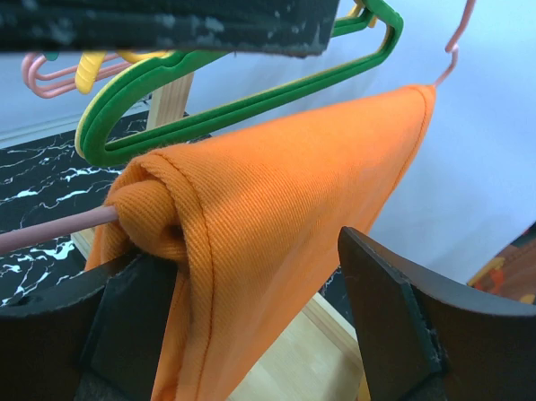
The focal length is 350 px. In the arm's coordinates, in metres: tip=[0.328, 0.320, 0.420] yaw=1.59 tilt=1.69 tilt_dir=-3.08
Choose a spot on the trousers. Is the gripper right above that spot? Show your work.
Trousers: pixel (285, 177)
Spot straight below the gripper: (257, 235)
Error right in the image ~ 0.001 m
Error up in the image ~ 0.006 m
Image right, in the arm's axes = (cos(yaw), sin(yaw)) = (cos(1.59), sin(1.59)) = (-0.019, 1.000)
Image up, in the arm's axes = (-sin(yaw), cos(yaw)) = (-1.000, -0.019)
Move = error right * image right + error up * image up = 0.001 * (-0.019, 1.000) + 0.006 * (-1.000, -0.019) = (-0.006, 0.001) m
Goal = tip + move = (0.328, 0.320) + (-0.006, 0.001) = (0.322, 0.321) m
Length of the move = sqrt((-0.006)**2 + 0.001**2) = 0.006 m
Lined up (within 0.02 m)? 0.006 < 0.02, so yes
